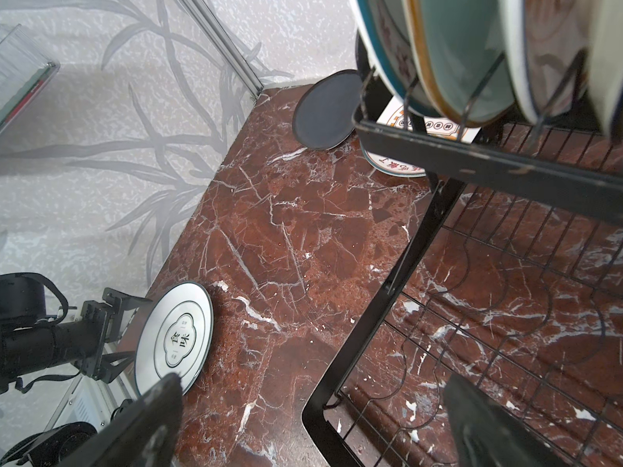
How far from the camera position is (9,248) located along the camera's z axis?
489 millimetres

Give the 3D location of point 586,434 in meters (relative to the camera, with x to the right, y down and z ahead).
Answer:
(0.226, 0.154, 0.216)

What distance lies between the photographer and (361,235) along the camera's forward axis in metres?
0.39

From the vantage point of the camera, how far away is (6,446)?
0.55 m

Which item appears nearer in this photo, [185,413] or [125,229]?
[185,413]

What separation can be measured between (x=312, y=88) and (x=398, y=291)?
1.533ft

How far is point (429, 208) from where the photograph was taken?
25.6 cm

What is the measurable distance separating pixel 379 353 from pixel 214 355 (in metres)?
0.28

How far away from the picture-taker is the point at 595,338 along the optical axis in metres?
0.23

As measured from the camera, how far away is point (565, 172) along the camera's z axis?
0.261 ft

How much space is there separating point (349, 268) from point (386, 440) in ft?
0.63

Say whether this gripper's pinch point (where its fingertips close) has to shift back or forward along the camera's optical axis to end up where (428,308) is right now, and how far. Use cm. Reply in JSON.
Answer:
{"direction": "forward", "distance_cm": 19.2}

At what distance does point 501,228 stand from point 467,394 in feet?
0.95

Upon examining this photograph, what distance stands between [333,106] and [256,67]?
329 millimetres

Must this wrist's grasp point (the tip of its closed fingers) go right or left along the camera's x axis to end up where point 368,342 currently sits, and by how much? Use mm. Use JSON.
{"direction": "right", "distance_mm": 66}

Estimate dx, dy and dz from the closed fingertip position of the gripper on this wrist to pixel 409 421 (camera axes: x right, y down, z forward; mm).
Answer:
(104, 135, 182)

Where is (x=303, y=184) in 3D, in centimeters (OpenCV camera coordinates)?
(-1.5, -8.6, 49.8)

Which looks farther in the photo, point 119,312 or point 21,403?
point 21,403

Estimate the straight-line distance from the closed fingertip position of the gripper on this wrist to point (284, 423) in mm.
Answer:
304

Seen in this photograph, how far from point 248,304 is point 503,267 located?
0.36 meters

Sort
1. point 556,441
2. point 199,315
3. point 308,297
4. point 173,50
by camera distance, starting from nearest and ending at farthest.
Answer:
1. point 556,441
2. point 308,297
3. point 199,315
4. point 173,50

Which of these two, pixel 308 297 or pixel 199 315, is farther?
pixel 199 315

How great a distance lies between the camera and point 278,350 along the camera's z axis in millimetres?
385

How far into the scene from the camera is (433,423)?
0.872 ft

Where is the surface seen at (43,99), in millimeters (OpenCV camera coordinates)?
(-491, -230, 480)

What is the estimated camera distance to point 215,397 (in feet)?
1.32

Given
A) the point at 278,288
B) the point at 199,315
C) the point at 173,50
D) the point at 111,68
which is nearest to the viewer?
the point at 278,288
